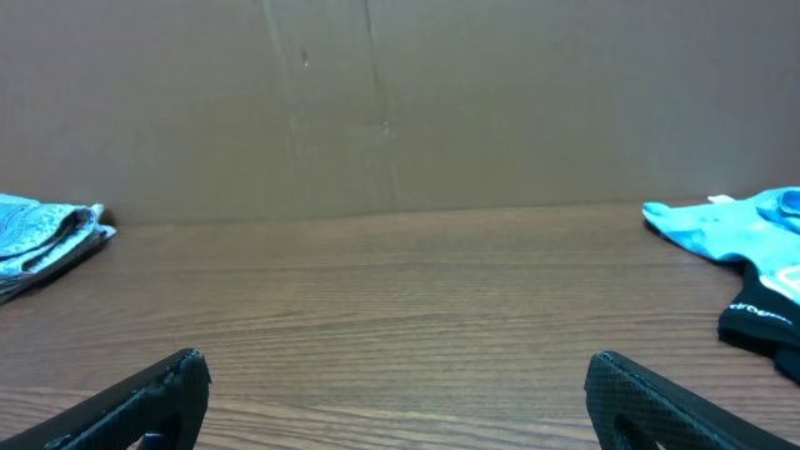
Query: Along the approach axis only, how far from the fingertips to the black garment near (759, 320)?
Result: 0.189 m
Query: Sideways move to line up with the black garment near (759, 320), please.
Result: right: 0.287 m
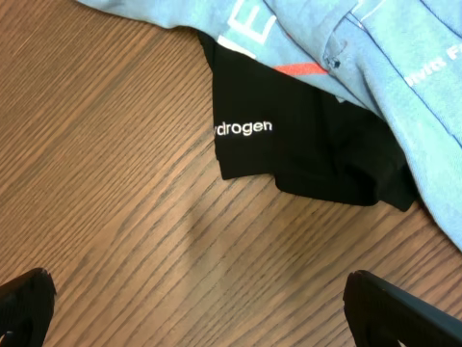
Query: Along the approach axis only, how far from the fingertips to the black garment near (323, 145)?
Result: 0.129 m
Query: Sideways move to line up with the black garment near (323, 145), please.
Result: right: 0.084 m
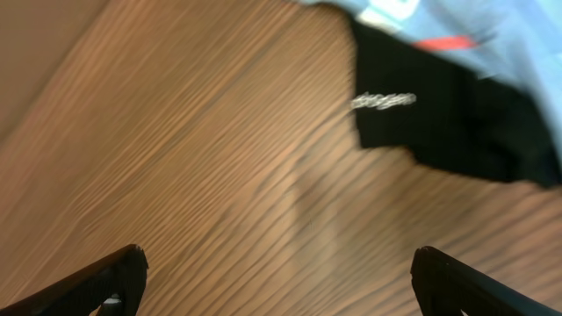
Query: Along the approach axis only, how far from the fingertips to the black garment near (469, 126)?
Result: 0.111 m
Query: Sideways move to line up with the black garment near (469, 126), please.
Result: right: 0.128 m
